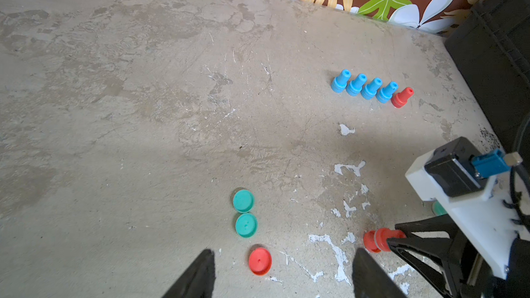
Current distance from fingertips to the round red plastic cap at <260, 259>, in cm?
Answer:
about 17.3 cm
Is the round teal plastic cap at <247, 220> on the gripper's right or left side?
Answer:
left
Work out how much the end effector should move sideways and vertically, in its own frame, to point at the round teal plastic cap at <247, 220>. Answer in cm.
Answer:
4.6 cm to the left, then 11.1 cm down
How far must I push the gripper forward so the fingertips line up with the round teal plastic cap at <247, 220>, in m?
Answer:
about 0.129 m
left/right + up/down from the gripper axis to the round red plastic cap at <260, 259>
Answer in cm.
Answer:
2.9 cm to the left, then 13.8 cm down
